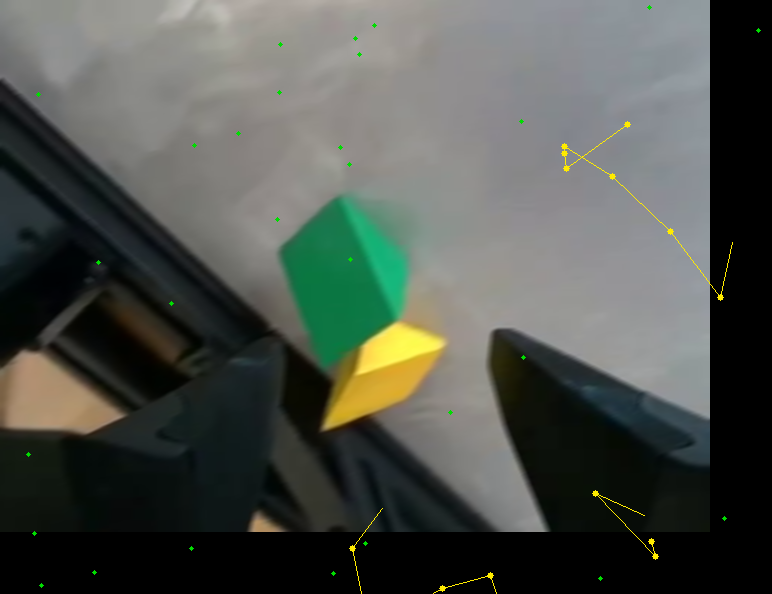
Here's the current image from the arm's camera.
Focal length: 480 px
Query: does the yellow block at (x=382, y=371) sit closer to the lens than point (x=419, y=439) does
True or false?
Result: True.
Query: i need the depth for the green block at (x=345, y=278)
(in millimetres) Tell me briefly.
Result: Around 137 mm.
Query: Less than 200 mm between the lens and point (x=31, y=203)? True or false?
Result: True.
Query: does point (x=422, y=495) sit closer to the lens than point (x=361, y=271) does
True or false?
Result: False.
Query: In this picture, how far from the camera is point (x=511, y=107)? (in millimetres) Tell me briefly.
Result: It's about 119 mm away.
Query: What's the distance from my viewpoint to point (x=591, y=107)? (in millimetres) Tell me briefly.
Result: Point (x=591, y=107) sits about 117 mm away.
